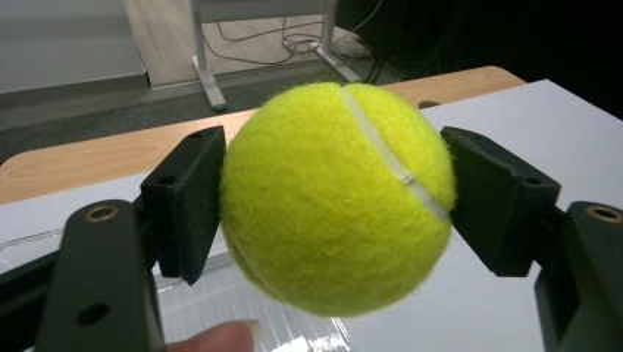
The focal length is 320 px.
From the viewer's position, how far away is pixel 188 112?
155.3 centimetres

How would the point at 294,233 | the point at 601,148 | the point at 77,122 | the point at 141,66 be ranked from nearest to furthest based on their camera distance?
the point at 294,233, the point at 601,148, the point at 77,122, the point at 141,66

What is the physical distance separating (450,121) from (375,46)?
1.740 metres

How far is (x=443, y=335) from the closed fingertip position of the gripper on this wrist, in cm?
19.6

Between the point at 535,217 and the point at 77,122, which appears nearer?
the point at 535,217

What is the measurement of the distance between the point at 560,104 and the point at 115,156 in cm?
65.6

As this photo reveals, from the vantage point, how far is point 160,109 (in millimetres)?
1545

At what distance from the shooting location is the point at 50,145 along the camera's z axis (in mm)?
1284

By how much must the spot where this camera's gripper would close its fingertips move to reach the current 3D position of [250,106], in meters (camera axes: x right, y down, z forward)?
(-0.317, -0.354, 1.525)

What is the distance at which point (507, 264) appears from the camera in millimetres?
78

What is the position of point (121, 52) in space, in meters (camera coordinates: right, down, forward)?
(-0.915, -0.598, 1.520)

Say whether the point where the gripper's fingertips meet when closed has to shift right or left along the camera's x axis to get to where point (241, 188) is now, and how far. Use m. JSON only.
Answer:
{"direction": "left", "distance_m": 0.020}

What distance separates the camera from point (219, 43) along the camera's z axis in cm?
208.3

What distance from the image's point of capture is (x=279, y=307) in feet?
0.767

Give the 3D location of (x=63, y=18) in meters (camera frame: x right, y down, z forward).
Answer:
(-1.059, -0.677, 1.353)

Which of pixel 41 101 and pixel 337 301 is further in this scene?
pixel 41 101

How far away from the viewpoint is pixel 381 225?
6.0cm

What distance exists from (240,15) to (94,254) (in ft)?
5.922

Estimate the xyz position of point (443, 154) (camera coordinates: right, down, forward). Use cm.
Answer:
(3.0, -0.5, 7.3)

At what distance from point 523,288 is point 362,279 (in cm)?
27.6

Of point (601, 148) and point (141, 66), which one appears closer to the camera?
point (601, 148)

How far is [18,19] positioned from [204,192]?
1.810m

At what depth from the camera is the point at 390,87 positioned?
534mm

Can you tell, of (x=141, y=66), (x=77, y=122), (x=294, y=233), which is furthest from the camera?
(x=141, y=66)

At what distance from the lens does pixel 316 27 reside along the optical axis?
2.436 meters

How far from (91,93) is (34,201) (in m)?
1.588

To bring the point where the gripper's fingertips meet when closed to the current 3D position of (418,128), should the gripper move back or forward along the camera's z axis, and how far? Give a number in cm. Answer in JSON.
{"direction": "back", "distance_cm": 3.8}
